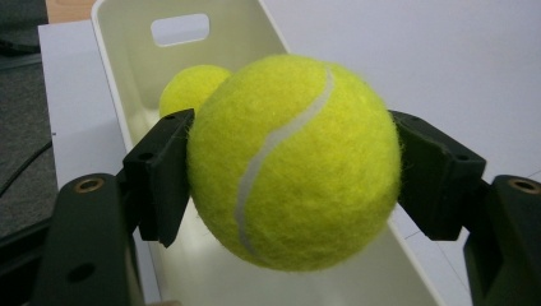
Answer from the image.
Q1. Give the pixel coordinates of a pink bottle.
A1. Not visible.

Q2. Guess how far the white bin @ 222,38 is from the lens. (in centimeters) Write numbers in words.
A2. Twenty-one centimetres.

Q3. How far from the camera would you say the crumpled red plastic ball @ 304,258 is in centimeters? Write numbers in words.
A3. Can't see any crumpled red plastic ball.

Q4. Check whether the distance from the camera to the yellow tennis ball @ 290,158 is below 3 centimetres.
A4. No.

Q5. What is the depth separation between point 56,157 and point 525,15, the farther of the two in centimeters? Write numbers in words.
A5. Eighteen centimetres.

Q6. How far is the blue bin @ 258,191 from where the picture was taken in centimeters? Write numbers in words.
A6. Can't see any blue bin.

